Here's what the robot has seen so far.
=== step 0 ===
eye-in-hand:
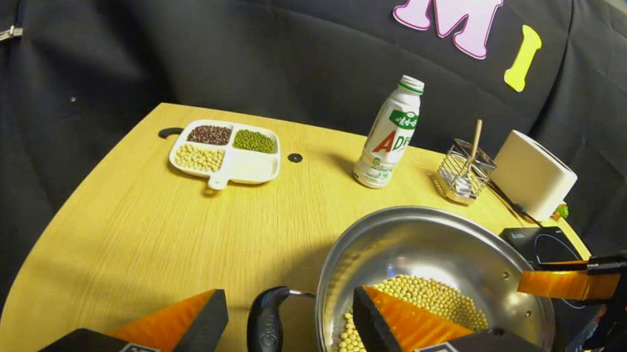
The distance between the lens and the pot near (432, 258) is 28.8 centimetres.
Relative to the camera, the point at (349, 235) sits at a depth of 21.8 centimetres.
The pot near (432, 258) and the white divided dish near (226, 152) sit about 32.5 centimetres from each other.
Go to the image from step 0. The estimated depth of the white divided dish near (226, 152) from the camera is 37.1 centimetres.
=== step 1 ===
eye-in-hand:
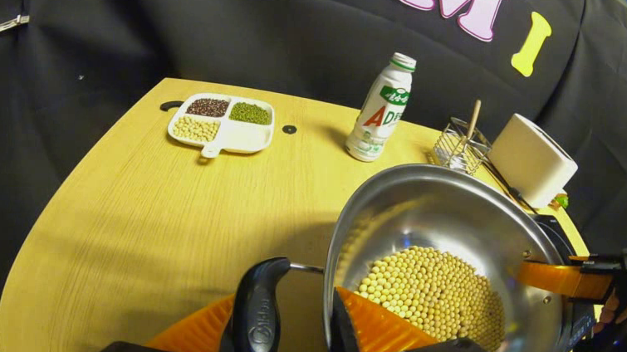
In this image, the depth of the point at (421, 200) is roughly 24.0 centimetres.
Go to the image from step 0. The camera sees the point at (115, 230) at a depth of 21.0 centimetres.
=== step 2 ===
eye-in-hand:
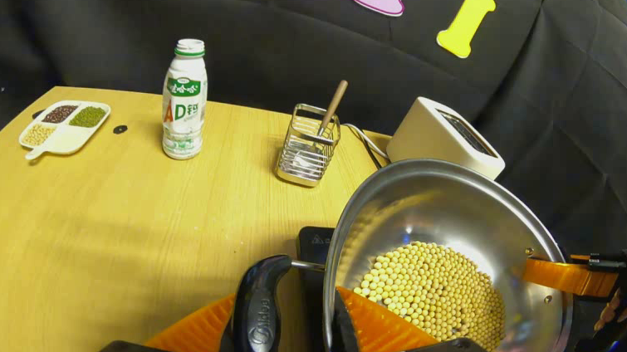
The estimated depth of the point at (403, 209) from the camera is 23.3 centimetres.
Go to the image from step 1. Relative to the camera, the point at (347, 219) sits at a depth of 16.2 centimetres.
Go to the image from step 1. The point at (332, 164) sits 42.2 centimetres from the camera.
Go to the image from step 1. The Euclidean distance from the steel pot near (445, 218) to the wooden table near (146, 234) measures 30.9 centimetres.
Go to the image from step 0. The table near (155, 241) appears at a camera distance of 22.3 centimetres.
